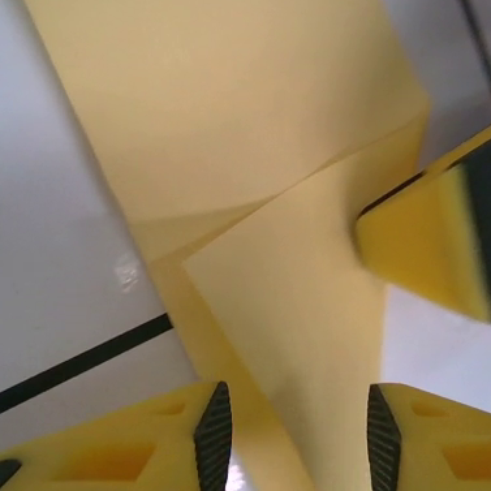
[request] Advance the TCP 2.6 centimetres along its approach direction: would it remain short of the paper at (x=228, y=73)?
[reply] yes
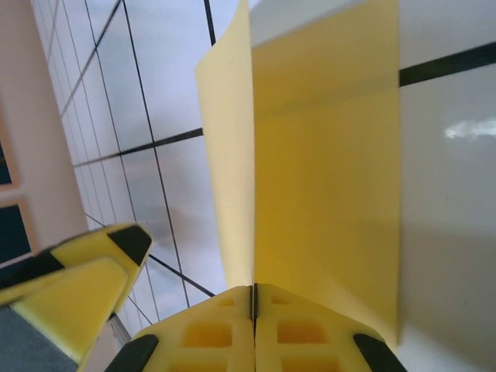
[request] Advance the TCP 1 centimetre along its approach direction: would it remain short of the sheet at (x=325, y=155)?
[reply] yes
